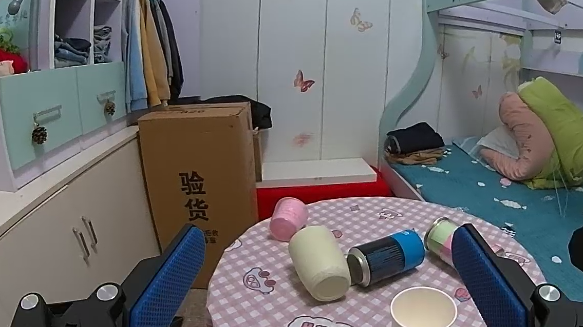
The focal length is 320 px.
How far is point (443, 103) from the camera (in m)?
2.033
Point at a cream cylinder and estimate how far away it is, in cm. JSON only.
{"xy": [320, 264], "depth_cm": 40.7}
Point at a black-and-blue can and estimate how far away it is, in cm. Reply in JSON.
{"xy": [386, 257], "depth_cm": 43.6}
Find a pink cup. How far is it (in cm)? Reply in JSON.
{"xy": [289, 218], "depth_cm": 56.4}
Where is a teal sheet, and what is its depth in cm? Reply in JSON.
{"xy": [543, 218], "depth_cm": 110.3}
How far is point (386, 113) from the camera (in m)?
1.976
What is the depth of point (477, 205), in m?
1.266
